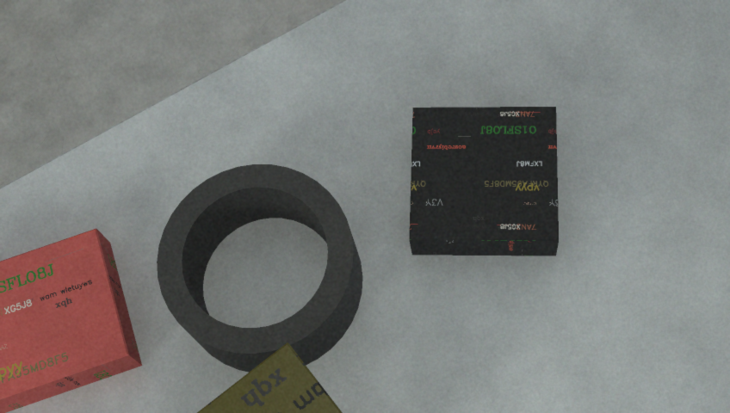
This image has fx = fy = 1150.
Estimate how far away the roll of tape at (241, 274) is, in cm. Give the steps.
Actual span ≈ 10.1 cm
Opposite edges: (165, 300), (353, 238)
Span in the image = √((353 - 165)² + (300 - 238)²) = 198 px
Depth = focal length × actual span / span in the image = 1150 × 10.1 / 198 = 58.7 cm
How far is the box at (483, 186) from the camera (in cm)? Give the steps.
Actual span ≈ 8.1 cm
Opposite edges: (483, 107), (483, 255)
Span in the image = 255 - 107 = 148 px
Depth = focal length × actual span / span in the image = 1150 × 8.1 / 148 = 62.9 cm
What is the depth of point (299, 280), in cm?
63.6
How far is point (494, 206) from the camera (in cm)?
61.0
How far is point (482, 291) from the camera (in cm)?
62.3
